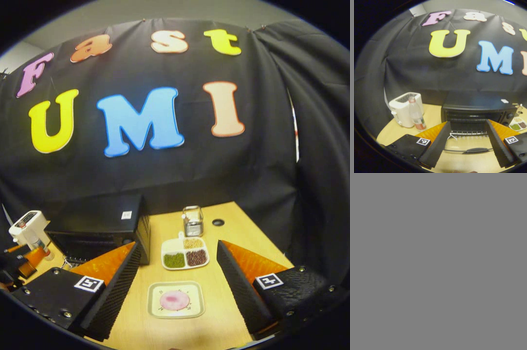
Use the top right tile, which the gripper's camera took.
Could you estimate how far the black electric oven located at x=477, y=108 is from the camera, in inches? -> 10.1
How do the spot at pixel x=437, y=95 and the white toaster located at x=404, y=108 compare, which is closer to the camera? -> white toaster located at x=404, y=108
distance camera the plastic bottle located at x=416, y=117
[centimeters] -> 32.7
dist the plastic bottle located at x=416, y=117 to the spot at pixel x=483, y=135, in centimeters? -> 35.3
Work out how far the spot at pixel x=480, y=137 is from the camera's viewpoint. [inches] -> 10.8
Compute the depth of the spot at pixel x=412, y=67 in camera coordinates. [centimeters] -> 64.1
